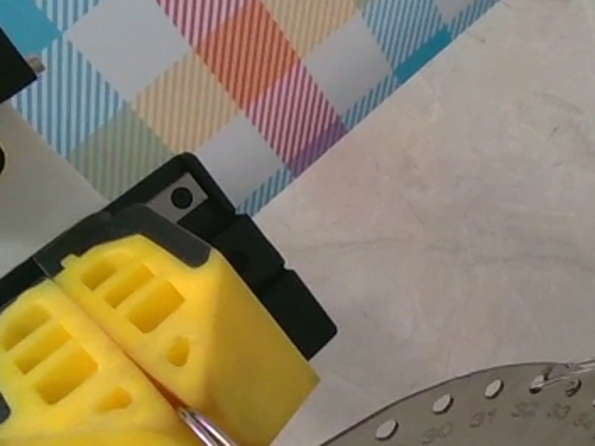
Question: Report the depth value at the spot at [399, 29]. Report lengths in cm. Roughly is fine. Reply in plain English.
Answer: I'd say 79cm.

Question: Would you say the spot at [166, 435] or the spot at [56, 159] is farther from the camera? Reply in plain English.
Answer: It would be the spot at [56, 159].

Question: The spot at [31, 232] further away than the spot at [322, 173]?
Answer: no

Question: Distance between the spot at [399, 29] and the spot at [142, 419] please
Report lengths in cm. Roughly is fine. Reply in plain English.
Answer: Around 75cm.

Question: Depth reading at the spot at [142, 419]? Report lengths in cm. Roughly is fine. Reply in plain English.
Answer: 10cm.

Question: How far away from the viewer does the spot at [215, 217] sit? Report lengths in cm. Roughly is fine. Reply in plain English.
Answer: That's 19cm.

